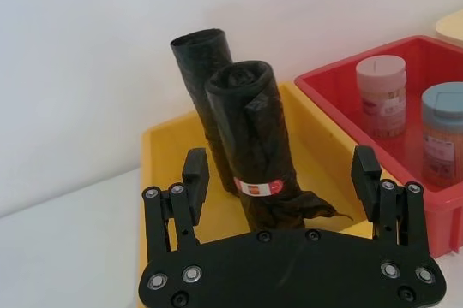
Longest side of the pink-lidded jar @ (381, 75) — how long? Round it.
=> 0.09 m
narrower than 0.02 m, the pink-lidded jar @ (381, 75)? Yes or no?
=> no
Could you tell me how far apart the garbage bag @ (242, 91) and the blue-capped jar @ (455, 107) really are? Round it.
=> 0.19 m
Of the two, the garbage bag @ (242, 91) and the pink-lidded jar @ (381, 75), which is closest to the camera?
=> the garbage bag
